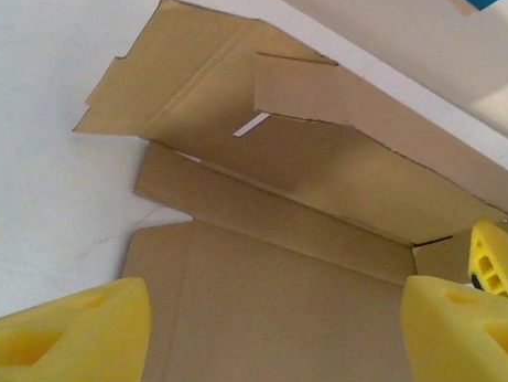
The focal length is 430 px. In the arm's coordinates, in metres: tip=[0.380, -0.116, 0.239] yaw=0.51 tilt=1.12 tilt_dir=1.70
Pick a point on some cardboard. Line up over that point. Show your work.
Cardboard: pixel (259, 320)
Going straight down, the gripper lands at: (41, 359)
Gap right in the picture ≈ 0.152 m
Gap up in the picture ≈ 0.033 m
Picture right, in the arm's axes = (cos(yaw), sin(yaw)) = (cos(0.51), sin(0.51)) = (0.873, 0.488)
Picture up, in the arm's axes = (-sin(yaw), cos(yaw)) = (-0.488, 0.873)
Move = gap right * picture right + gap up * picture up = 0.152 * (0.873, 0.488) + 0.033 * (-0.488, 0.873) = (0.117, 0.103) m
Goal = tip + move = (0.380, -0.116) + (0.117, 0.103) = (0.497, -0.013) m
Length of the move = sqrt(0.117^2 + 0.103^2) = 0.156 m
Lined up before the move (within 0.02 m)? 0.156 >= 0.02, so no
